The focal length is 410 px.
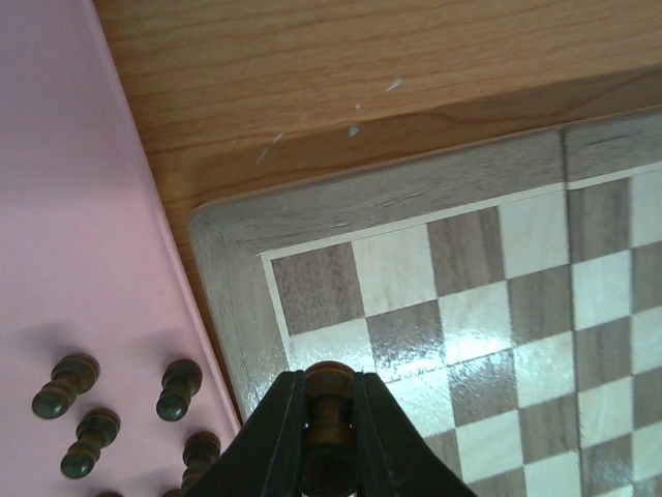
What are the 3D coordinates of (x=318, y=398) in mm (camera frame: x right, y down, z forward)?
(-2, 34, 92)

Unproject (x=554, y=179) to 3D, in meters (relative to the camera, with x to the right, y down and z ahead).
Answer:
(0.089, -0.028, 0.156)

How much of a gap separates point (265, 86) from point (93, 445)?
15.2cm

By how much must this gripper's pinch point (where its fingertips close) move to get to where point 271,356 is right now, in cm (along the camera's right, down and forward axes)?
(-2.2, 0.6, 5.8)

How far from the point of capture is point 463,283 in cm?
16.0

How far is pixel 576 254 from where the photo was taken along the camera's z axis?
16.5cm

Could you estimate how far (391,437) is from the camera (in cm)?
6.2

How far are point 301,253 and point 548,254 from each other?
3.95 inches

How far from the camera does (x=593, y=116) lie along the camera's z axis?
0.18m

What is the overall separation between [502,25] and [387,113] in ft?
0.20

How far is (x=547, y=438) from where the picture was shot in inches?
7.21

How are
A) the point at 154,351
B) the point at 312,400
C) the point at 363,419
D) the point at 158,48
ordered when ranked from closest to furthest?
the point at 363,419
the point at 312,400
the point at 158,48
the point at 154,351

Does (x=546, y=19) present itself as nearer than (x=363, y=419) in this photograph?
No

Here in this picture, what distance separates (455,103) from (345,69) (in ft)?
0.16

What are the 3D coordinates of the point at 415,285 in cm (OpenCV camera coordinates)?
(3.4, 1.3, 15.6)

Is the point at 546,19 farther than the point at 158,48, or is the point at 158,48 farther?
the point at 546,19

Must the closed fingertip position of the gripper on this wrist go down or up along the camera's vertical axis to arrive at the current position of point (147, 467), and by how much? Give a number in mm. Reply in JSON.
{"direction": "down", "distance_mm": 62}

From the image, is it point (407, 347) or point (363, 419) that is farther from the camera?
point (407, 347)

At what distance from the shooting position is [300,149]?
6.40 inches

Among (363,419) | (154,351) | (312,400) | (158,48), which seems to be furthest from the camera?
(154,351)

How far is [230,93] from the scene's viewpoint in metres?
0.15

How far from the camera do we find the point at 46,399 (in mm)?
139

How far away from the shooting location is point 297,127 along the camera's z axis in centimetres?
16.1

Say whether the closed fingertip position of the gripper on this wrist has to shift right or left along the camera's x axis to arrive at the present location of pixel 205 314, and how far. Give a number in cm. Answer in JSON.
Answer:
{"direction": "left", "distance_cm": 4.9}

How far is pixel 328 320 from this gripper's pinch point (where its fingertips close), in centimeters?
5.9

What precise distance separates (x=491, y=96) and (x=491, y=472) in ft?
0.55

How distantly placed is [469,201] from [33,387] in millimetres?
188
